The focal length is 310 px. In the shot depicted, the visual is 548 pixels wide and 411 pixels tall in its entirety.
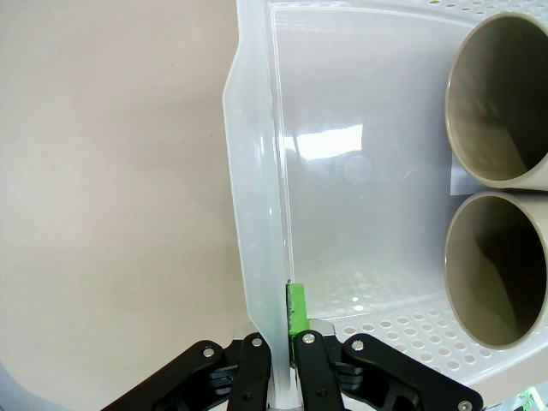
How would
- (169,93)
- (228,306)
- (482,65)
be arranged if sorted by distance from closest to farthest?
(482,65)
(169,93)
(228,306)

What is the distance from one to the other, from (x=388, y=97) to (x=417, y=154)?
0.135 feet

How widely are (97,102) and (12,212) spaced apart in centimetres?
14.4

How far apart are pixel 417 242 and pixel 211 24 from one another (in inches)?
7.64

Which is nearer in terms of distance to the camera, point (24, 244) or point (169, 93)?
point (169, 93)

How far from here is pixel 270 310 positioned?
0.347 ft

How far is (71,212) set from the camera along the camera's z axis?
20.8 centimetres

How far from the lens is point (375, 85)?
6.36 inches

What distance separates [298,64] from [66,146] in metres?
0.176

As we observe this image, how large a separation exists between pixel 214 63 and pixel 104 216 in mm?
134

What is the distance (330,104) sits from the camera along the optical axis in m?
0.168

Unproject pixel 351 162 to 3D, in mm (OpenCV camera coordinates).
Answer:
(47, -29, 182)

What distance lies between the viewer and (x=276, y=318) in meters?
0.105

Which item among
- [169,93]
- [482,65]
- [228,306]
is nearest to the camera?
[482,65]

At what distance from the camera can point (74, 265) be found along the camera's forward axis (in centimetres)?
22.1

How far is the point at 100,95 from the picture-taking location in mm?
182

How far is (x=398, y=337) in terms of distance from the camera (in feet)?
0.587

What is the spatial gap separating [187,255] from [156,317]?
0.218 ft

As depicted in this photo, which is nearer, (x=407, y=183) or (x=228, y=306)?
(x=407, y=183)

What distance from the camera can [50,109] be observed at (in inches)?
7.32

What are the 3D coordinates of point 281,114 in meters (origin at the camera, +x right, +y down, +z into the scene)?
(0.004, -0.055, 0.173)

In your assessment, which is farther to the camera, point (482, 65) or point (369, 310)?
point (369, 310)

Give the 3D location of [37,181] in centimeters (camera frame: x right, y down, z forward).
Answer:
(-19.5, -2.4, 20.3)
